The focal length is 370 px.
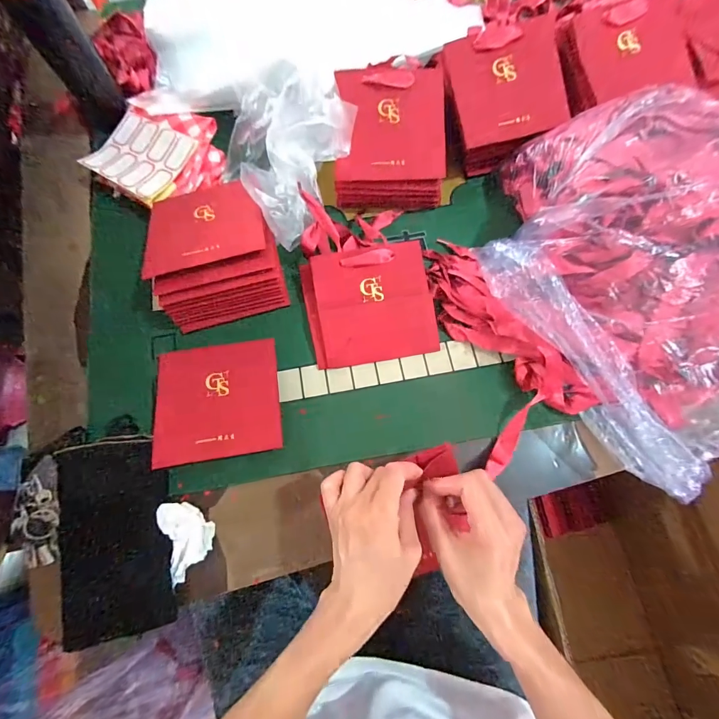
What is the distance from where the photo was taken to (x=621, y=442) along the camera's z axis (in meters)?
0.400

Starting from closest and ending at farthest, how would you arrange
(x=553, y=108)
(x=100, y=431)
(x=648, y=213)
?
(x=648, y=213)
(x=100, y=431)
(x=553, y=108)

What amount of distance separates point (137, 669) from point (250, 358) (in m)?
0.584

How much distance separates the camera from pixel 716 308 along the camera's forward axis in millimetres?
369

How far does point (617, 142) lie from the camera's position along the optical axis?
0.376 metres

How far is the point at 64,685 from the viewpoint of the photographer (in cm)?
61.8

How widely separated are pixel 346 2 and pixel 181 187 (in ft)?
1.562

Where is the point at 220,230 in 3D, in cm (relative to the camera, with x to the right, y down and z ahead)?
(-16.2, -15.0, 42.6)

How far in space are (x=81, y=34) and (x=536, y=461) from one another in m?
0.765

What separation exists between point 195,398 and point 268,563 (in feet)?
0.655

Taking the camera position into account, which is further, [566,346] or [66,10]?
[66,10]

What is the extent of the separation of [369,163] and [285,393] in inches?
12.19

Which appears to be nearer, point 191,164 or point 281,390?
point 281,390

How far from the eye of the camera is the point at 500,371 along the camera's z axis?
448 mm

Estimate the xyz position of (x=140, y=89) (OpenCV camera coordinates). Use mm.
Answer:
(-334, -413, 558)

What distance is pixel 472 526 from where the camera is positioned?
300 mm

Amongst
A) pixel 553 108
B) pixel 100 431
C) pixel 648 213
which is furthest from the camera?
pixel 553 108

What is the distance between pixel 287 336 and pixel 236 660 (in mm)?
398

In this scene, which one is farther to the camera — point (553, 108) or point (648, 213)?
point (553, 108)

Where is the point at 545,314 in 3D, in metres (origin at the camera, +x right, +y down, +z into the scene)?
(0.193, -0.047, 0.379)

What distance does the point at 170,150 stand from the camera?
507 mm

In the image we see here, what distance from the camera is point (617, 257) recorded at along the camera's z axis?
0.366m

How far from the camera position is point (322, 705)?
0.411 metres
